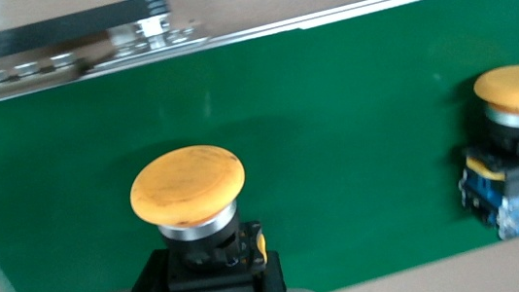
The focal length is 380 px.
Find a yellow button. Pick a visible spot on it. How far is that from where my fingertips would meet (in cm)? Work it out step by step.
Where the fingertips would meet: pixel (215, 271), depth: about 16.4 cm
Yellow button: pixel (183, 188), depth: about 12.9 cm
Forward = object depth - fingertip depth = 12.9 - 16.4 = -3.5 cm
Right of the fingertips: about -0.9 cm
Down from the fingertips: about -4.2 cm
Distance = sqrt(forward^2 + right^2 + down^2) = sqrt((-3.5)^2 + (-0.9)^2 + (-4.2)^2) = 5.5 cm
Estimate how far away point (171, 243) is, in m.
0.14
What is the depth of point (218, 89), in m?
0.16
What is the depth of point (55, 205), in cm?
17.3
